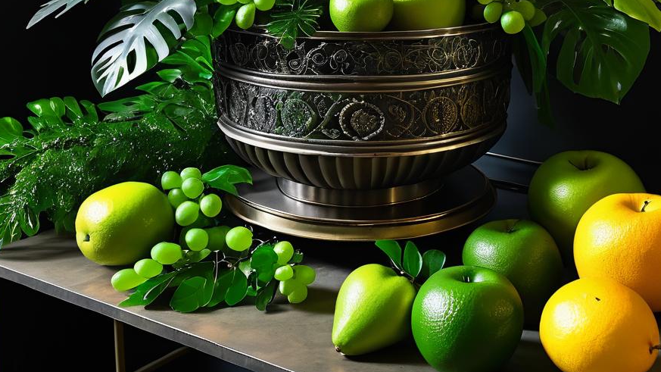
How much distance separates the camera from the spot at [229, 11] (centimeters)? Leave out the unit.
90.6
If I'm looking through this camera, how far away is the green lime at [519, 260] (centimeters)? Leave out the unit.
84.6
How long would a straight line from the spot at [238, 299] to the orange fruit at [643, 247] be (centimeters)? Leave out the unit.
28.9
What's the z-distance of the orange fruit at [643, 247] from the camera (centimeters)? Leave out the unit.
82.7
